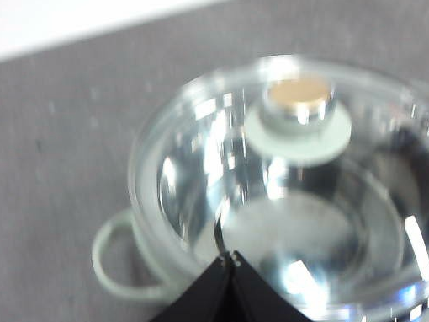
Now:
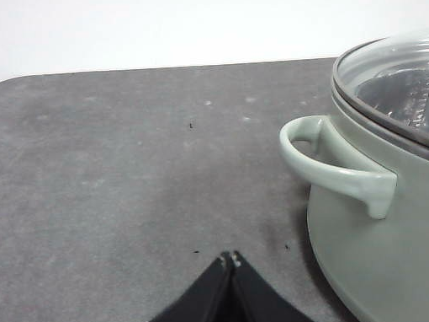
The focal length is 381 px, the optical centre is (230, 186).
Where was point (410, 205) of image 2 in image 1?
hidden
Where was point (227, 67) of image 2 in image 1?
[66, 39]
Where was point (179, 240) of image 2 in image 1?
[55, 292]
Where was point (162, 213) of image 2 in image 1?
[34, 265]
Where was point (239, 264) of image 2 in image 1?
on the gripper
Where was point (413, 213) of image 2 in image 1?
hidden
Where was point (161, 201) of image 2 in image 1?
[30, 251]
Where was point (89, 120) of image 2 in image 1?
out of view
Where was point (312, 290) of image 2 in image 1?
hidden
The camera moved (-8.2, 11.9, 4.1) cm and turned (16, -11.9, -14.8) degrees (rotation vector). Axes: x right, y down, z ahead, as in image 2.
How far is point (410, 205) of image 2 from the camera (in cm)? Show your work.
Match in image 1: hidden, so can't triangulate
Depth by eye: about 16.8 cm
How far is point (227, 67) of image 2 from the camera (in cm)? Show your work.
Match in image 1: (66, 39)
Lens distortion: small
Corrected for the turn = (66, 39) rotated by (-16, 11.9, 14.8) degrees = (185, 133)
Shift in y = 133 - 67 = 66 px
Pixels from centre = 133 - 186 = -53 px
Depth = (focal length * move down - pixels from centre * move ahead) / shift = (381 * 11.9 - (-53) * 4.1) / 66 = (4533.9 - (-217.3)) / 66 = 4751.2 / 66 = 72.0 cm
